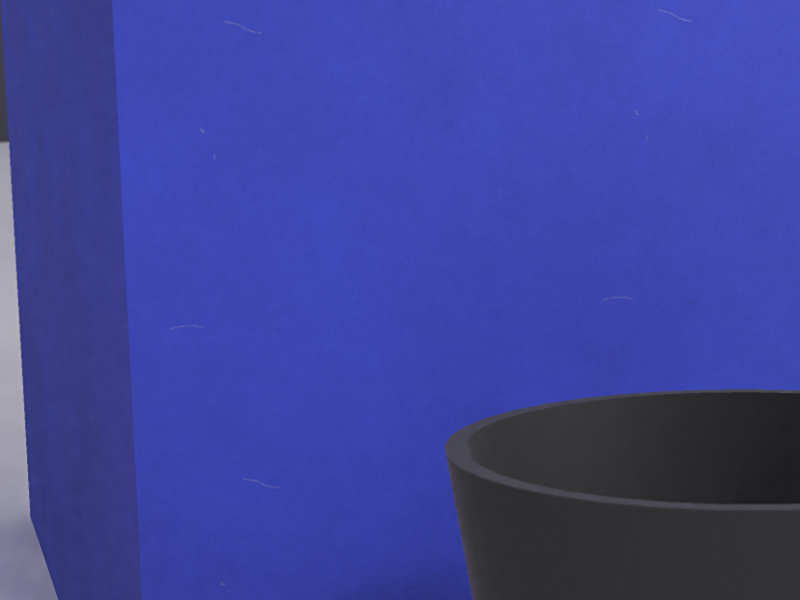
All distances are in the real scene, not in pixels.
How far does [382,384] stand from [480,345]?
1.9cm

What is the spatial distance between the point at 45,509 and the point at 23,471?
147 millimetres

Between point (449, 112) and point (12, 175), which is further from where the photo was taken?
point (12, 175)

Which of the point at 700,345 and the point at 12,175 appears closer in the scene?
the point at 700,345

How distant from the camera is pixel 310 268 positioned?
33.1 centimetres

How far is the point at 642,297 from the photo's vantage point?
347 millimetres

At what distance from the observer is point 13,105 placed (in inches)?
22.65

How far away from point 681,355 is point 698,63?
0.175 ft

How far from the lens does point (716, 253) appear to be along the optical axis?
350mm

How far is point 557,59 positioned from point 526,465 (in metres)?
0.07

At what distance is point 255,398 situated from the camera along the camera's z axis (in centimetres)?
33.1

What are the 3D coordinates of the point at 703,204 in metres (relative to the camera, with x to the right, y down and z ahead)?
(0.055, -0.017, 0.348)

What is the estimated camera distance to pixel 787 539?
0.24 metres

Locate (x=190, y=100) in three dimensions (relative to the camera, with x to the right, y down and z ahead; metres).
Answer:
(-0.035, -0.034, 0.322)

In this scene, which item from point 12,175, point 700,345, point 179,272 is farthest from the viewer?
point 12,175

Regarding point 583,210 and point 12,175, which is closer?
point 583,210

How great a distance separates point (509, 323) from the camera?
13.43 inches

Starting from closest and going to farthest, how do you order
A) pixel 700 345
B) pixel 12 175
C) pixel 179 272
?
pixel 179 272, pixel 700 345, pixel 12 175

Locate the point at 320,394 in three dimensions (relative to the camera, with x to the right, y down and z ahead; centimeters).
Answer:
(-1.4, 1.7, 33.4)

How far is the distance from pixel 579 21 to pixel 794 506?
124 mm

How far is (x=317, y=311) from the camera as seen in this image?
1.088 ft

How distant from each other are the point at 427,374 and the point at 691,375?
0.166 ft

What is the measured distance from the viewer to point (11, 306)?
1.19 meters
